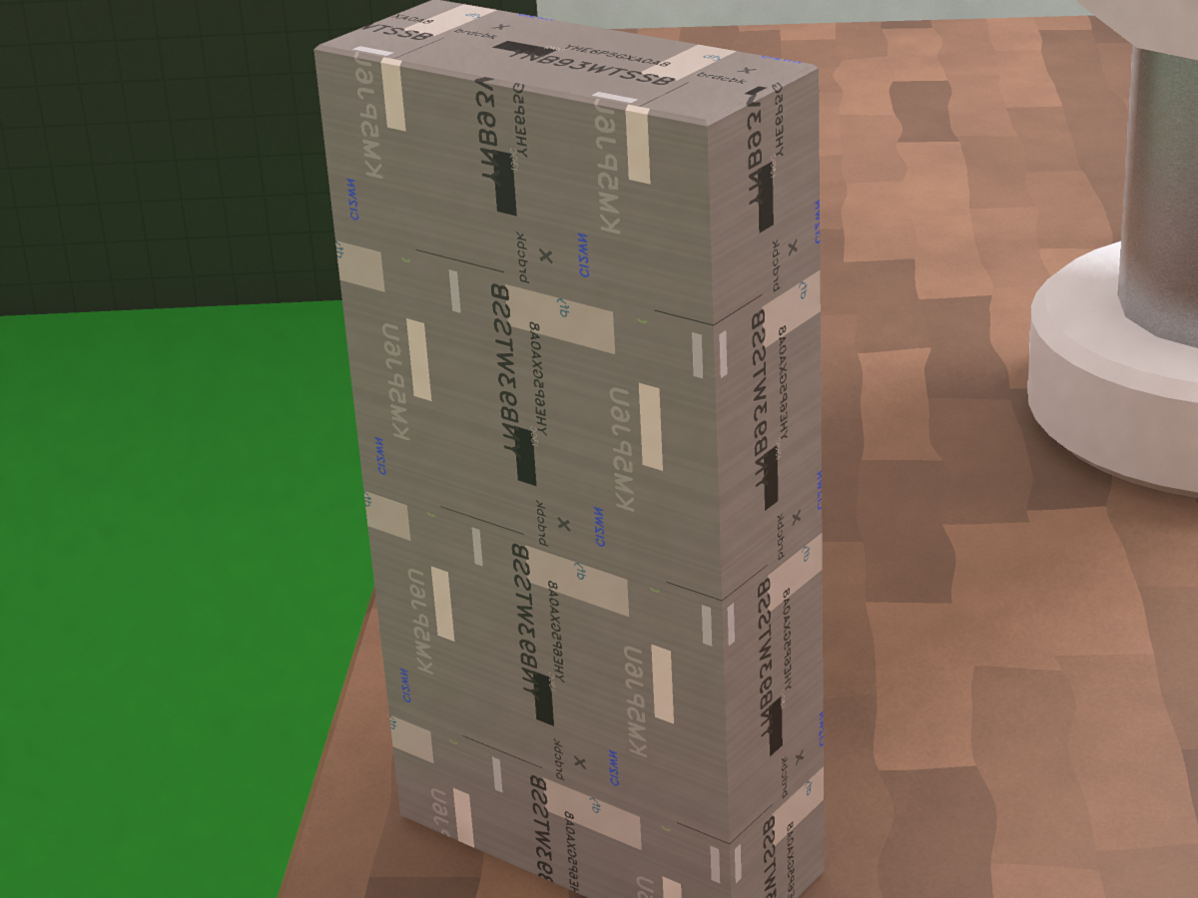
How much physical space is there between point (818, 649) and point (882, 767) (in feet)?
0.238

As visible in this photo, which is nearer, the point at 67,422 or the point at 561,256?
the point at 561,256

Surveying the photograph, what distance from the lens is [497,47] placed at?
42.2 centimetres

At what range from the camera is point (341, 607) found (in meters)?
2.434

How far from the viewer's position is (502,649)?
466mm

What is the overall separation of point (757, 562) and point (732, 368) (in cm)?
4.4

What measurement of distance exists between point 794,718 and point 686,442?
76mm

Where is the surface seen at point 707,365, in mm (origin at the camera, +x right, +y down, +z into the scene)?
(19, -15, 401)

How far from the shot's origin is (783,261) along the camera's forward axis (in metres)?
0.410

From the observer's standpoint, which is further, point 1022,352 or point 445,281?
point 1022,352

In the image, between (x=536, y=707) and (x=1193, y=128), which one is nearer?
(x=536, y=707)

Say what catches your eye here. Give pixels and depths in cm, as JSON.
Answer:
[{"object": "box", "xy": [590, 441], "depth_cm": 42.6}]

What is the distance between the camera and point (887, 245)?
0.794 m

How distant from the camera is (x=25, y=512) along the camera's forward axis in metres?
2.663

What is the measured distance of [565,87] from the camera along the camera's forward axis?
39.9cm

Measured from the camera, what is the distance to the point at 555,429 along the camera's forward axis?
43.1cm

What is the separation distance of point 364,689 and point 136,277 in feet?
8.797

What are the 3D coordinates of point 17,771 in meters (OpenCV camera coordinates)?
(-0.564, 0.313, 2.192)
